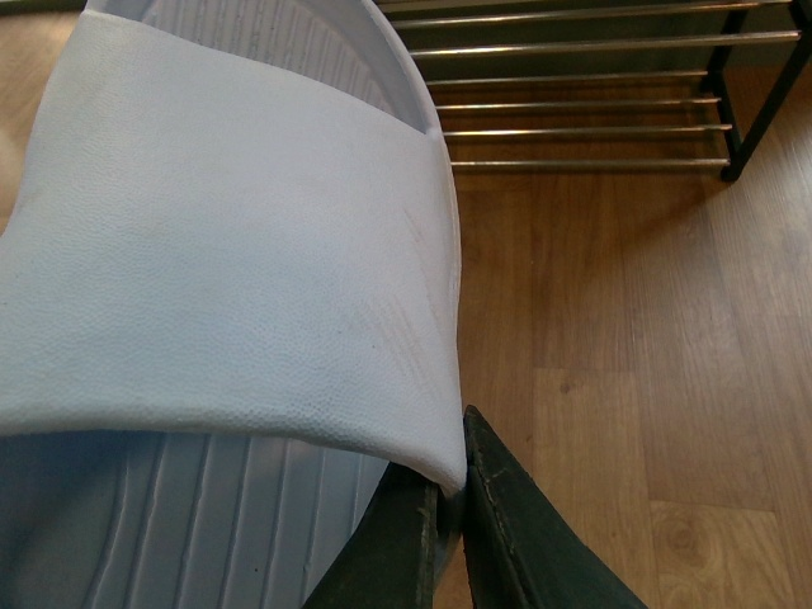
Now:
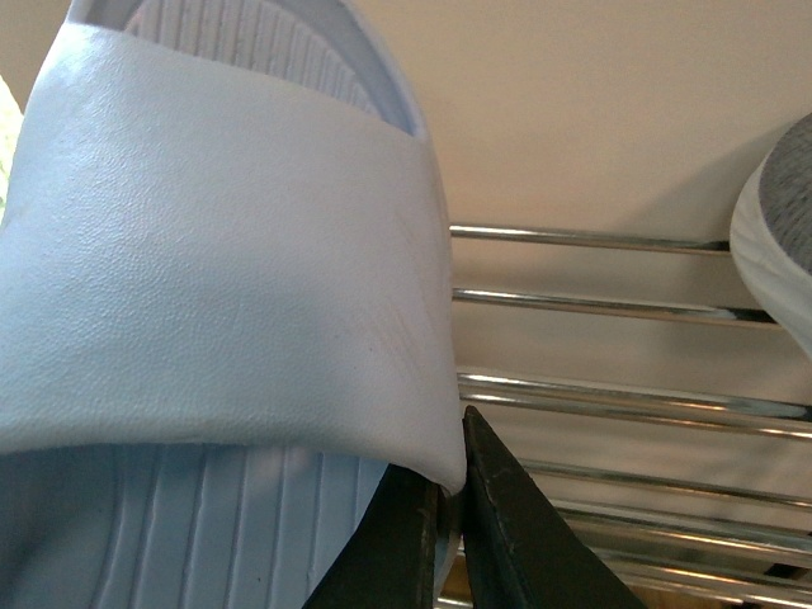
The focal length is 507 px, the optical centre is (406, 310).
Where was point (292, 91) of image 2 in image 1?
moved
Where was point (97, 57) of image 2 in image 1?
moved
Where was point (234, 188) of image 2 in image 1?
moved
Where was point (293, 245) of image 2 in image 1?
moved
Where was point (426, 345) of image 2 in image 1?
moved
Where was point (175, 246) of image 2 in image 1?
moved
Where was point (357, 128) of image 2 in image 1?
moved
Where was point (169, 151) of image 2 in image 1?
moved
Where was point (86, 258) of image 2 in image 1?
moved
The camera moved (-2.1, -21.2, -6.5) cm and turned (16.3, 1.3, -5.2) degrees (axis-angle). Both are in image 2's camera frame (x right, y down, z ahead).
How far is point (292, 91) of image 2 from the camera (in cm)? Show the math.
In image 1: it moved, so can't triangulate
Estimated depth ~ 8.8 cm
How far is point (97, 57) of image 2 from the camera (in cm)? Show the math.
In image 1: it moved, so can't triangulate
Estimated depth ~ 8.1 cm
